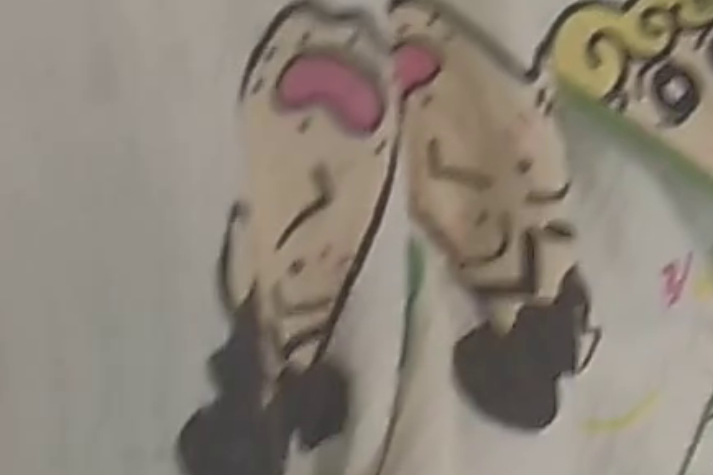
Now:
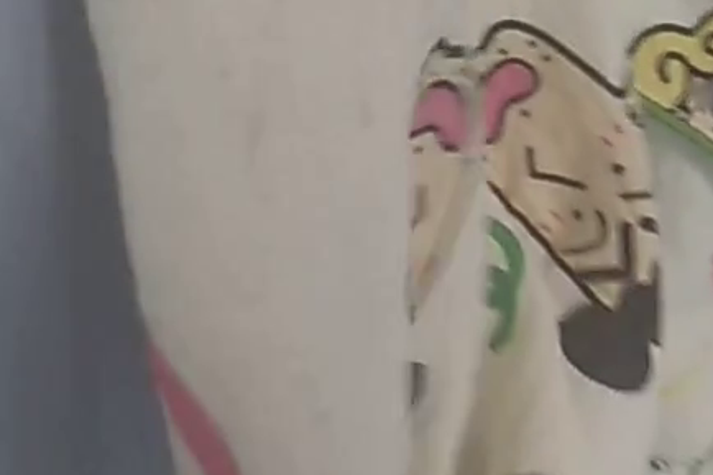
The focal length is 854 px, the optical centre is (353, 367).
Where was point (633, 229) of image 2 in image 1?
[538, 236]
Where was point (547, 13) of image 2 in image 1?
out of view
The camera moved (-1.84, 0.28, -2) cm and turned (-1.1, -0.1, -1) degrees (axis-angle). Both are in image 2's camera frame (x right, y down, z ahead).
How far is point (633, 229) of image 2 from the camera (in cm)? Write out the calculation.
In image 1: (538, 236)
Lens distortion: too large to triangulate
Depth ≈ 12.7 cm
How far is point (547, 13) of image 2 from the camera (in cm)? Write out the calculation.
In image 1: out of view, so can't triangulate
Depth ≈ 12.7 cm
